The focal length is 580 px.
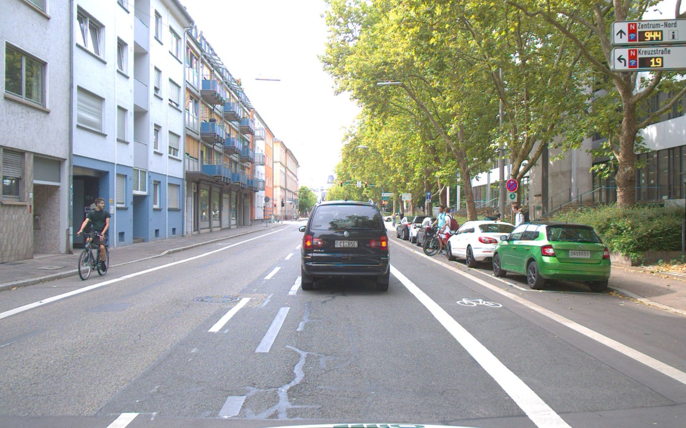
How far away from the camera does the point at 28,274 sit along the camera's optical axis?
1395cm

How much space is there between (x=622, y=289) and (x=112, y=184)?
19.4 meters

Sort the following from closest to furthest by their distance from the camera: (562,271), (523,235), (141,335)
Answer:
(141,335), (562,271), (523,235)

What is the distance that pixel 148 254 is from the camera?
22256 millimetres

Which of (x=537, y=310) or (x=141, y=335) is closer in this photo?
(x=141, y=335)

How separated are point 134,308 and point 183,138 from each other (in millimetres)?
26761

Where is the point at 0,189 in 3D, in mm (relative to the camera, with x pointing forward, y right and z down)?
(15805, -9536, -563)

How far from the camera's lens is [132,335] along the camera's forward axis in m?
7.15

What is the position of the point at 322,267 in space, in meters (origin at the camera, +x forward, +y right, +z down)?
(10.38, -0.48, 0.98)

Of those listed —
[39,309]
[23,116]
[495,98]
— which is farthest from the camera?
[495,98]

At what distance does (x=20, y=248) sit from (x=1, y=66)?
4.96 metres

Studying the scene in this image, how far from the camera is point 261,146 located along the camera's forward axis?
235 ft

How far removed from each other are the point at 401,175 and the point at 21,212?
159 feet

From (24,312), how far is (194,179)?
29.2 meters

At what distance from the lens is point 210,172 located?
3946 centimetres

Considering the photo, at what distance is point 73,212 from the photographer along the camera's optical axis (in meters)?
20.0

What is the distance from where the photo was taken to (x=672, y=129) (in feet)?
118

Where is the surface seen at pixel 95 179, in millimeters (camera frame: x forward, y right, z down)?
(23408, -10249, -1218)

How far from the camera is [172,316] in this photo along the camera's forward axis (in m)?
8.39

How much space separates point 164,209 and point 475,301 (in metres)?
24.1

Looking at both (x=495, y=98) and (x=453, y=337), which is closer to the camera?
(x=453, y=337)

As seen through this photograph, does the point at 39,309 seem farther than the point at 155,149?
No

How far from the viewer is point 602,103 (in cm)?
2310
